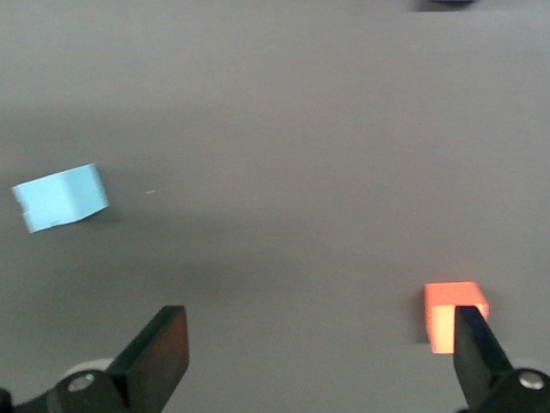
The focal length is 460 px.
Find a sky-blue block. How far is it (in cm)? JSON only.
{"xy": [65, 197], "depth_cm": 52.9}
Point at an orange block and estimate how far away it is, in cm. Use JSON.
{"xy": [444, 297], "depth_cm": 55.5}
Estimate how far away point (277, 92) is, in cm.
55.6
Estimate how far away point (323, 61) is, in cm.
54.8
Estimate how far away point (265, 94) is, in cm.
55.7
